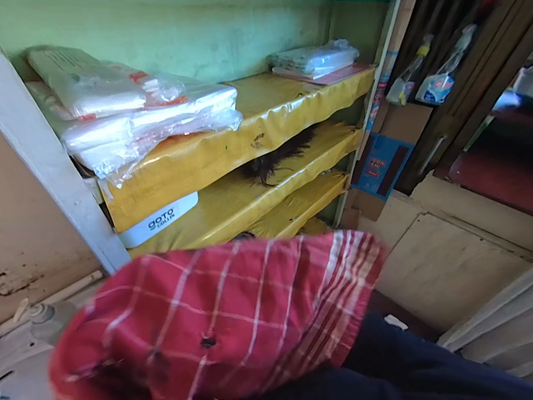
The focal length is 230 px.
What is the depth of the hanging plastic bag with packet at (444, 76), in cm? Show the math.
Endpoints: (476, 24), (425, 103)
Actual size: about 29.7 cm
Apparent size = sqrt((476 - 425)^2 + (103 - 24)^2) = 94 px
Depth = focal length * actual size / apparent size = 230 * 29.7 / 94 = 72.7 cm
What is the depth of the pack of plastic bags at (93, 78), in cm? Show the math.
Endpoints: (27, 49), (138, 109)
Actual size: about 16.3 cm
Apparent size = sqrt((138 - 27)^2 + (109 - 49)^2) = 126 px
Depth = focal length * actual size / apparent size = 230 * 16.3 / 126 = 29.8 cm
